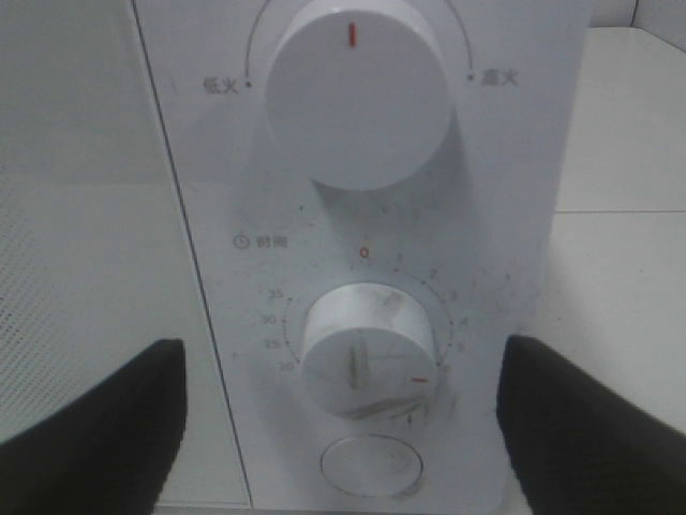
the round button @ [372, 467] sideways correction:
1 cm right
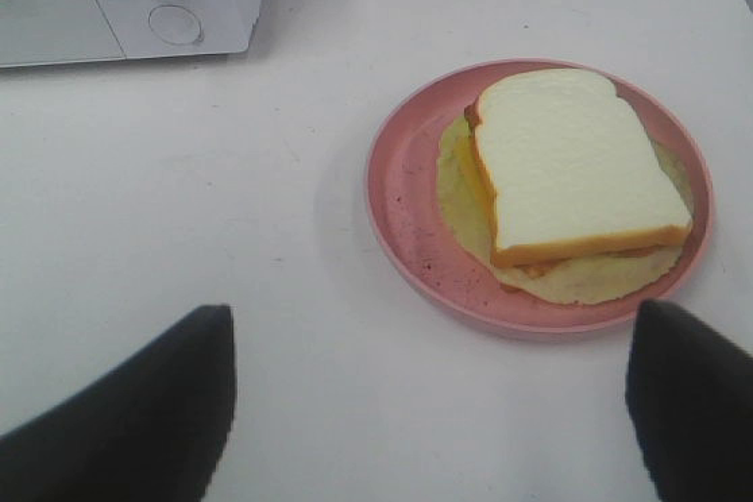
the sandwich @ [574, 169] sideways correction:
9 cm right
